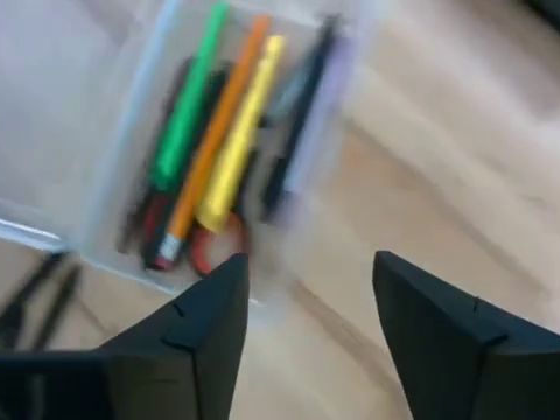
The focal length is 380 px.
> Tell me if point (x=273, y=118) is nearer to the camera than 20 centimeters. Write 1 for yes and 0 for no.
0
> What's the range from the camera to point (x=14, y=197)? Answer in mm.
263
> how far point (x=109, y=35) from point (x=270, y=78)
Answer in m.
0.124
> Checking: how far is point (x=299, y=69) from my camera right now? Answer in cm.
25.2
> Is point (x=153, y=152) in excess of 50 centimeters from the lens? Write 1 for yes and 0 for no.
0
